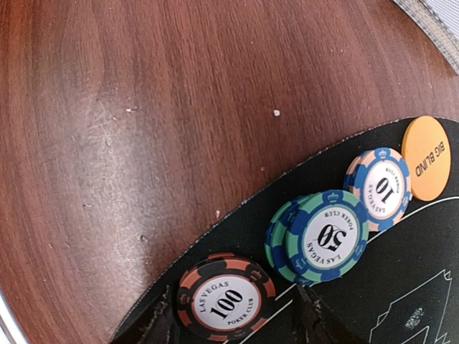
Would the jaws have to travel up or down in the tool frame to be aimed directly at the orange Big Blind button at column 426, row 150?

up

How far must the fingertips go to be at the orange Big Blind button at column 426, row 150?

12.6 centimeters

